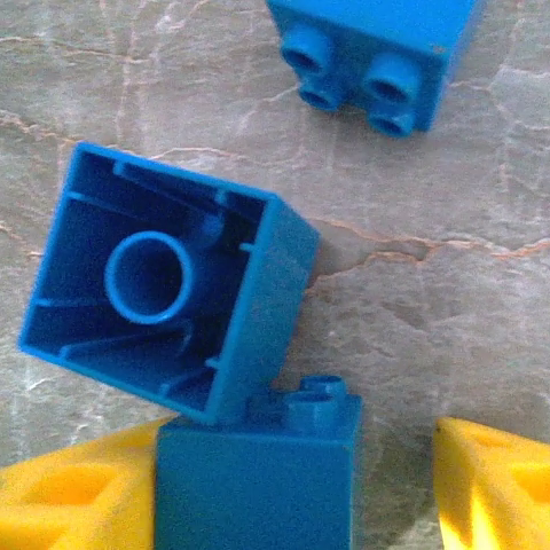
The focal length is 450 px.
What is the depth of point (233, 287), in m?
0.083
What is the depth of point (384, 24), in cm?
6.8
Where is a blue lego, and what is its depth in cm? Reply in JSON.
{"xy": [173, 275], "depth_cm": 7.9}
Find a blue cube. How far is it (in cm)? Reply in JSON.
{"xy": [270, 481], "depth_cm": 6.7}
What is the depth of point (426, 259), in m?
0.096
